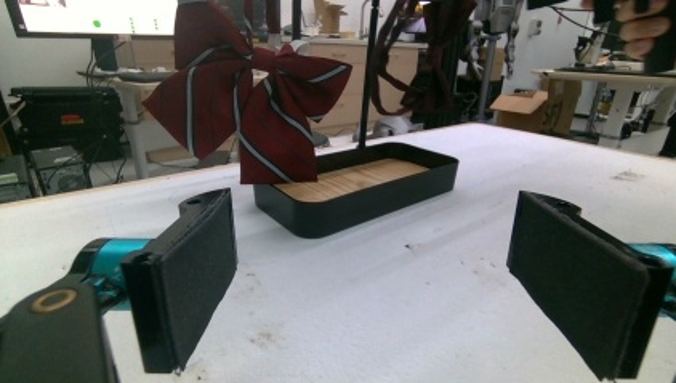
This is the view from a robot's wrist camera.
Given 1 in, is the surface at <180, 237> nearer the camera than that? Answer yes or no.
No.
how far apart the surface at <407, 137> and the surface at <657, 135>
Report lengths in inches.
Approximately 98.9 in.
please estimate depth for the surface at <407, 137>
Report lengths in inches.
23.1 in from the camera.
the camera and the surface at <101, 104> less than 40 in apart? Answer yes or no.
No.
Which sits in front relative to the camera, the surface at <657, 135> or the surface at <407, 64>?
The surface at <657, 135> is closer to the camera.
